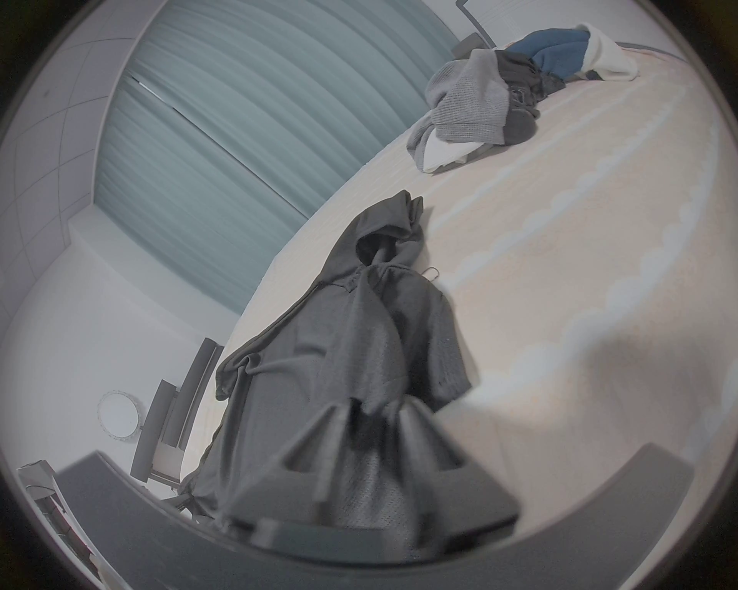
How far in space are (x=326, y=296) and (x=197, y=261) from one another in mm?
2323

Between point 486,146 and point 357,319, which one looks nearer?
point 357,319

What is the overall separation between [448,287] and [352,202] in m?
0.46

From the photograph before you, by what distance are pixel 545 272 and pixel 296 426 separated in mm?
216

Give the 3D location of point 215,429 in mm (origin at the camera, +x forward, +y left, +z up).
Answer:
(329, 351, -306)

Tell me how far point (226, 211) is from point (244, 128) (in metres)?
0.69

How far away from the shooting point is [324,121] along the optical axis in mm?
1023

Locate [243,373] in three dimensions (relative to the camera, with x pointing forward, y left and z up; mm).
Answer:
(314, 229, -144)

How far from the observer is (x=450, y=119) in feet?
0.54

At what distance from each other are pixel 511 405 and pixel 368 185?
0.57 m

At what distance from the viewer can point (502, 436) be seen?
0.06 meters

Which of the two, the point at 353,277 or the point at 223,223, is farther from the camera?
the point at 223,223

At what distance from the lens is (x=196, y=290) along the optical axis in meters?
1.95

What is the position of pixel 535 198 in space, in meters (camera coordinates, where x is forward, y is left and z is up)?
(0.112, -0.125, 0.073)

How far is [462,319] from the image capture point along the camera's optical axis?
11.1 centimetres

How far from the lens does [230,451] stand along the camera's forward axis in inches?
8.26

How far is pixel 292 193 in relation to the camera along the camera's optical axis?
1347 millimetres

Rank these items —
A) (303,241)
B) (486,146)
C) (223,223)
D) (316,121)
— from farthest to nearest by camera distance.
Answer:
1. (223,223)
2. (316,121)
3. (303,241)
4. (486,146)

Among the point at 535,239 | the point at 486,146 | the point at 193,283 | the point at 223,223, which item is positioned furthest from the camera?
the point at 193,283

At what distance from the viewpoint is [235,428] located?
0.24 meters

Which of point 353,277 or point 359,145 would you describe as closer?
point 353,277

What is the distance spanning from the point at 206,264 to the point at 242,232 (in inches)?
26.71

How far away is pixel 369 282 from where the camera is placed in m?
0.13
